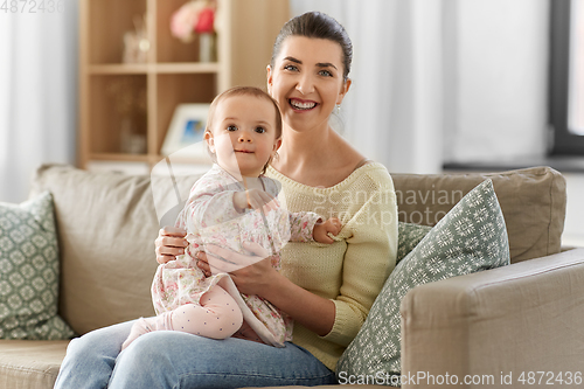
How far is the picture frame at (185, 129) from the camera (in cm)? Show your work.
Edge pixels: (181, 103), (168, 155)
Physical span ≈ 14.0 cm
Span in pixels = √((181 - 168)² + (155 - 103)²) = 54 px
Focal length ≈ 1340 px
Depth = focal length × physical span / span in pixels = 1340 × 14.0 / 54 = 347.4 cm
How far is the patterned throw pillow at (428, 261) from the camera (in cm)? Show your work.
Edge pixels: (495, 195), (336, 373)
Physical span ≈ 38.1 cm
Span in pixels = √((495 - 336)² + (373 - 195)²) = 239 px
Depth = focal length × physical span / span in pixels = 1340 × 38.1 / 239 = 213.6 cm
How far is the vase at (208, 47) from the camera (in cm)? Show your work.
Edge pixels: (206, 32), (207, 62)
Physical span ≈ 7.8 cm
Span in pixels = √((207 - 206)² + (62 - 32)²) = 30 px
Depth = focal length × physical span / span in pixels = 1340 × 7.8 / 30 = 348.4 cm
